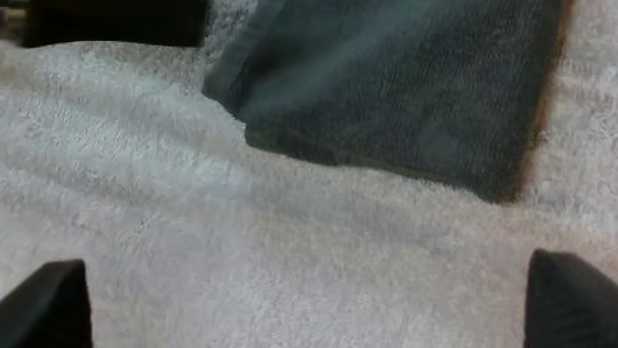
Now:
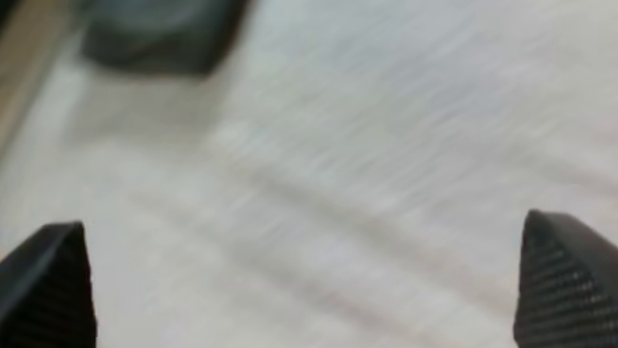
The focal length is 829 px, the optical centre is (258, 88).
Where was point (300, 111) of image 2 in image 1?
out of view
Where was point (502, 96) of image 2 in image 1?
out of view
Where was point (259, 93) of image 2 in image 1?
out of view
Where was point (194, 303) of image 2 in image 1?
out of view
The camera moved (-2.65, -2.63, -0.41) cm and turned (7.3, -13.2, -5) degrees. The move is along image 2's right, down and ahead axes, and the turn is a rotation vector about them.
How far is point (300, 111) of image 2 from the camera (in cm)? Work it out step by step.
Same point in image 1: out of view, so can't triangulate
Estimated depth ≈ 53.0 cm
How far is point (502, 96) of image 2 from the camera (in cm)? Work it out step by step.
Same point in image 1: out of view, so can't triangulate
Estimated depth ≈ 44.9 cm
